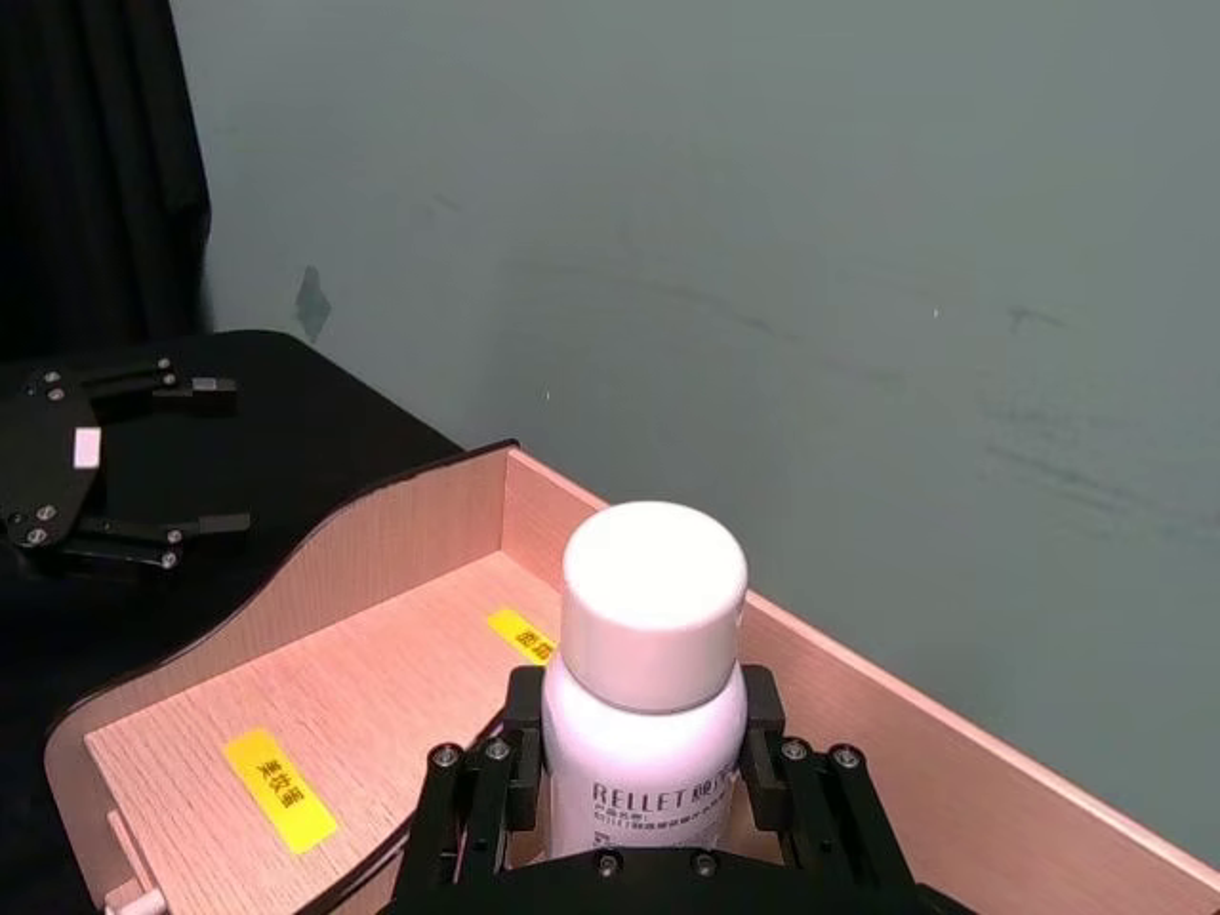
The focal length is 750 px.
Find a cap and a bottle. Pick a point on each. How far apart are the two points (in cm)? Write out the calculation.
Cap: at (654, 570), depth ≈ 13.1 cm
Bottle: at (641, 685), depth ≈ 12.7 cm
Offset across the image ≈ 1.9 cm
Depth offset = 13.1 - 12.7 = 0.4 cm
Straight-line distance = √(offset across the image² + depth offset²) = √(1.9² + 0.4²) = 1.9 cm
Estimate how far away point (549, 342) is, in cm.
51.4
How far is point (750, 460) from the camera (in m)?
0.425
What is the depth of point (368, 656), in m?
0.282
